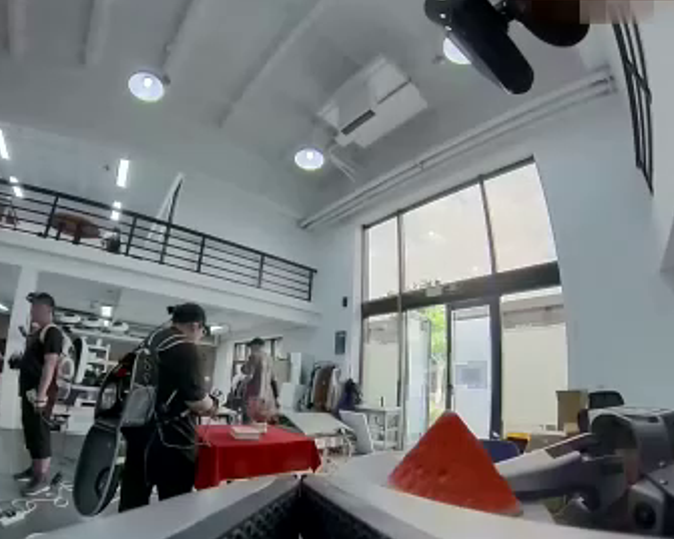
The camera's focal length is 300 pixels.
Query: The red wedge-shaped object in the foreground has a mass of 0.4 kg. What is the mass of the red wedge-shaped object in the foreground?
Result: Its mass is 0.4 kg.
Query: Which is closer: pixel x=420, y=185, the watermelon near x=452, y=467?
Result: Comparing how far pixel x=420, y=185 and the watermelon near x=452, y=467 are from the camera, the nearer is the watermelon near x=452, y=467.
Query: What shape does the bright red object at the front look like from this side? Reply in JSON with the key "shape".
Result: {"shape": "triangle"}
Query: the depth at pixel x=412, y=183 (cm)?
Result: Seen from the camera, pixel x=412, y=183 lies at a depth of 555 cm.
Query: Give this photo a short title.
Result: People in a Bright, High-Ceilinged Workshop
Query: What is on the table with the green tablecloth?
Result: The tablecloth is actually red, and there is a pale, flat object on it.
